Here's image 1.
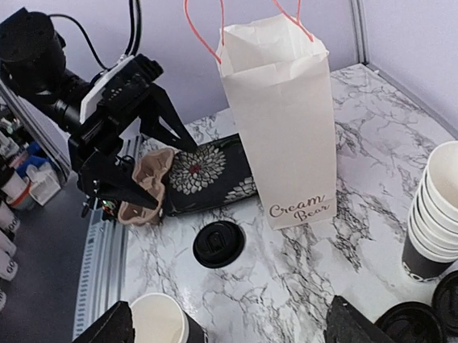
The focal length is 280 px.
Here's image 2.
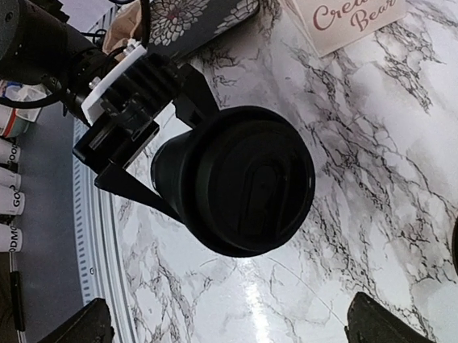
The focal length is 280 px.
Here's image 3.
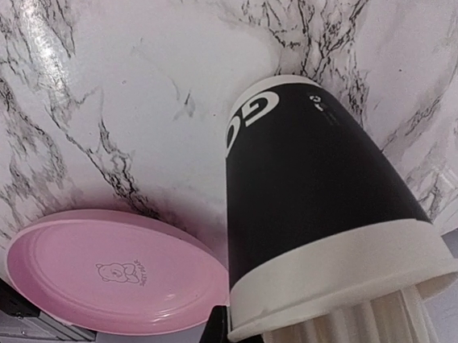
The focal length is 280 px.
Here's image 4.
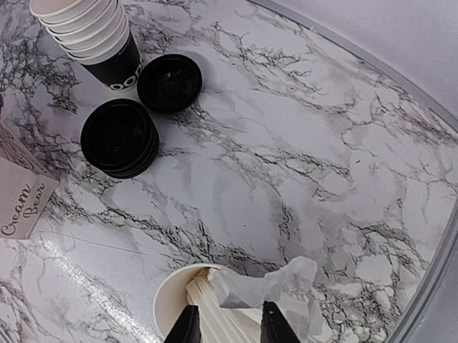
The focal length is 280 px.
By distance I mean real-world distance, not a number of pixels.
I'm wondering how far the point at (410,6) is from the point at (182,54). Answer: around 33.6 cm
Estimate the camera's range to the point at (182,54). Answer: around 39.2 cm
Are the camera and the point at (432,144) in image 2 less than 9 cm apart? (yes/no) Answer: no
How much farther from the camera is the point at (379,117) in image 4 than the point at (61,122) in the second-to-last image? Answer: 21.8 cm
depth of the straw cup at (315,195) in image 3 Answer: around 7.7 cm
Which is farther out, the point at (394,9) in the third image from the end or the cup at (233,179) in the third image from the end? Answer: the point at (394,9) in the third image from the end
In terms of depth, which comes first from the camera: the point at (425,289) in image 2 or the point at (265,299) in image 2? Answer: the point at (425,289) in image 2
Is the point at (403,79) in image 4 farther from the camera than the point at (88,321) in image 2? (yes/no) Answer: yes
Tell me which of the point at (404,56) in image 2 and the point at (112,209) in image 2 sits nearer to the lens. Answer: the point at (404,56) in image 2
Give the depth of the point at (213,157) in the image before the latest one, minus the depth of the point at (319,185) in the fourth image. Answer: -16.8 cm
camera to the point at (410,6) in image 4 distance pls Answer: around 26.6 cm
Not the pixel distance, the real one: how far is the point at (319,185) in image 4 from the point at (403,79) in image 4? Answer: around 23.5 cm
